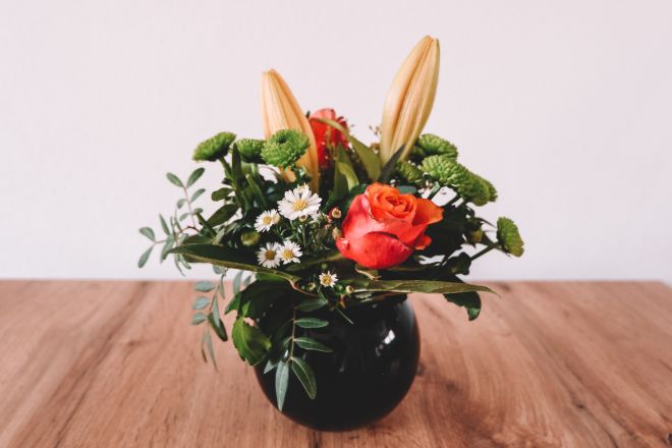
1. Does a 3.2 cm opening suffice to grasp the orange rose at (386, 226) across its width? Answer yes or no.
No
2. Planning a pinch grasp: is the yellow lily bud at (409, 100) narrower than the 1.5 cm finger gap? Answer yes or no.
No
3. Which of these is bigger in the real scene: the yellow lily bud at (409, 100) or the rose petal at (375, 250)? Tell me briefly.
my pick is the yellow lily bud
